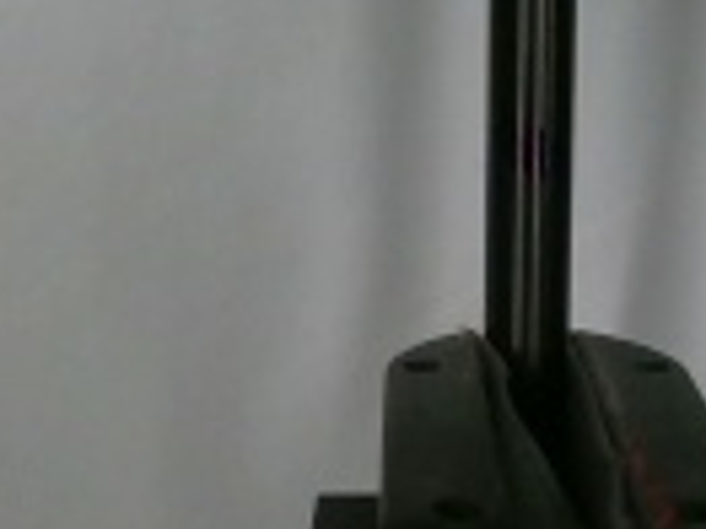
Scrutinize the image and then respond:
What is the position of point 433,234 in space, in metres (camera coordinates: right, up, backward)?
(0.010, 0.003, -0.141)

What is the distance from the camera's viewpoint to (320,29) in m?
0.142

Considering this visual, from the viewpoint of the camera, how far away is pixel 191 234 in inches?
5.70

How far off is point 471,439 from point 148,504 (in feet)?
0.235

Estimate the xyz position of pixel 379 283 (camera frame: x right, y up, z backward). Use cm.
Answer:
(0.3, -0.3, -14.2)

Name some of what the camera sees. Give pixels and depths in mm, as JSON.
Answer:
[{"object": "brush", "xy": [530, 56], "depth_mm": 94}]

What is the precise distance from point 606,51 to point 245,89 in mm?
43

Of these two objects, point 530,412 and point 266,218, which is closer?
point 530,412

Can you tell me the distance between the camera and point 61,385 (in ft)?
0.485

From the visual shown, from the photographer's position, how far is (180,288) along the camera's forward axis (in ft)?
0.477

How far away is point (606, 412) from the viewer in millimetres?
91

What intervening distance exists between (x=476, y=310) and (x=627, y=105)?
0.030 metres

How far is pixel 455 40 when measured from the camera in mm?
140

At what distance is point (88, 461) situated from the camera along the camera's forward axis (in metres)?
0.148

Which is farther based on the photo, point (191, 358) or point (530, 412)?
point (191, 358)

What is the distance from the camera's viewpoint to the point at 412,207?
0.464 feet

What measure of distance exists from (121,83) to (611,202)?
6.0 centimetres
